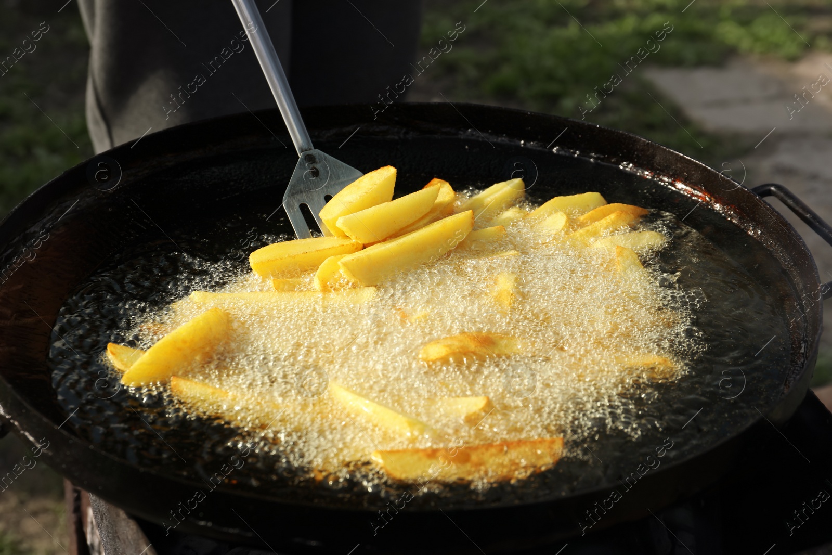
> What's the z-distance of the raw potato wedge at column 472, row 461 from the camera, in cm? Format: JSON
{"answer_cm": 55.8}
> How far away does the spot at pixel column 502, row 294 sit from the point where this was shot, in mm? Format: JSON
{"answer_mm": 666}
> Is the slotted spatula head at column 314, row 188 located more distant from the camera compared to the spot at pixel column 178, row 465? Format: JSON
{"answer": true}
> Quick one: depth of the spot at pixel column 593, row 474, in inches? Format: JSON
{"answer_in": 22.2}
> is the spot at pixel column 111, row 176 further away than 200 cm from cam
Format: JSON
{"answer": false}
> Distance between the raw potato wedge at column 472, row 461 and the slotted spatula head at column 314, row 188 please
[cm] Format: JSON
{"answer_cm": 28.1}
